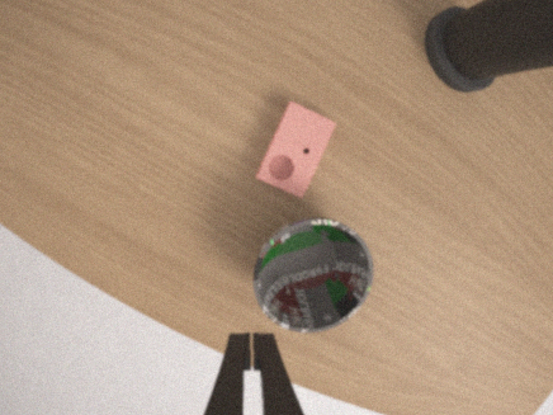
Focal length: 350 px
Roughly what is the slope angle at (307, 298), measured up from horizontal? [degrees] 56°
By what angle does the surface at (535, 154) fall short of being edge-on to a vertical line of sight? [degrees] 90°
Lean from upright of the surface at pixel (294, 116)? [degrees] 90°
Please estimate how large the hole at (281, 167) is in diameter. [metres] 0.02 meters
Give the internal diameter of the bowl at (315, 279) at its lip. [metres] 0.10 meters
